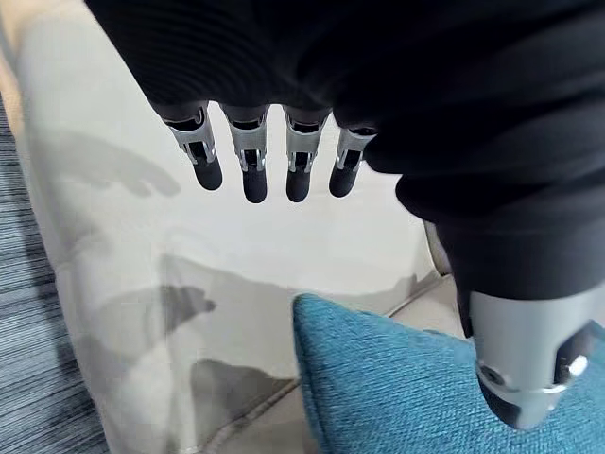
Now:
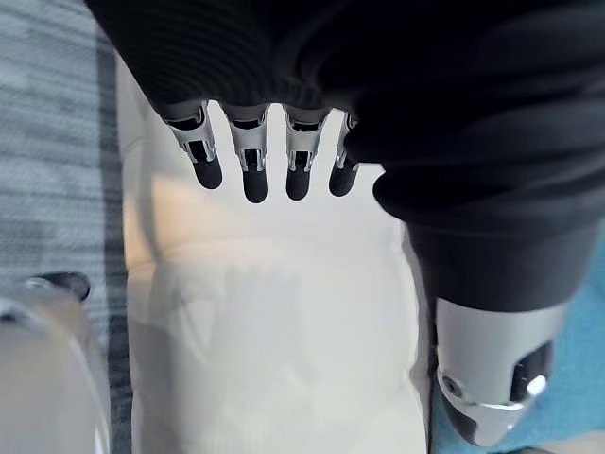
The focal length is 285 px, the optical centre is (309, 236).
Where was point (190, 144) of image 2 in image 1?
on the gripper
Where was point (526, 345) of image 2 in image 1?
on the gripper
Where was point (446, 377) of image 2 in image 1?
on the gripper
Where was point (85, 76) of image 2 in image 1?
out of view
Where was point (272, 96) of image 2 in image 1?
on the gripper
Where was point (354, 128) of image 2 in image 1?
on the gripper
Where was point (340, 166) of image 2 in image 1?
on the gripper
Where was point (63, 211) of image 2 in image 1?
out of view
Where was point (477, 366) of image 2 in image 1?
on the gripper
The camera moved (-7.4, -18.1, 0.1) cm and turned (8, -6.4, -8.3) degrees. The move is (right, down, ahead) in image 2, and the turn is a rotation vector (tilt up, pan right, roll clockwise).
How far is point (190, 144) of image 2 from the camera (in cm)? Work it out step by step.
In image 1: it moves with the camera, so can't triangulate
Depth ≈ 13.0 cm
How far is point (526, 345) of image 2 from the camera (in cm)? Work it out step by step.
In image 1: it moves with the camera, so can't triangulate
Depth ≈ 6.2 cm
